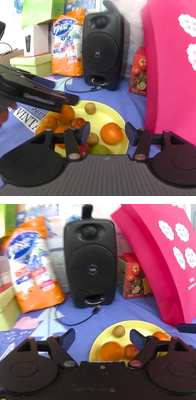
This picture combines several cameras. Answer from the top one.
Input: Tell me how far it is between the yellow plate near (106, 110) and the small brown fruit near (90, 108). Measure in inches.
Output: 1.4
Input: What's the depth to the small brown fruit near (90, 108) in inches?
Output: 9.6
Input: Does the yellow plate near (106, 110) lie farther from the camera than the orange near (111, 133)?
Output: yes
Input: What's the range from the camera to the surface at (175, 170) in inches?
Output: 1.5
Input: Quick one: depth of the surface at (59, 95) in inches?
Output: 5.6
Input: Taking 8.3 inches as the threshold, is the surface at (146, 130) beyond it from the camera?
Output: no
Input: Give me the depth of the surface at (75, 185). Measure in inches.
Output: 1.4
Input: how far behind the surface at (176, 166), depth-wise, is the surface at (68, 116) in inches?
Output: 6.8
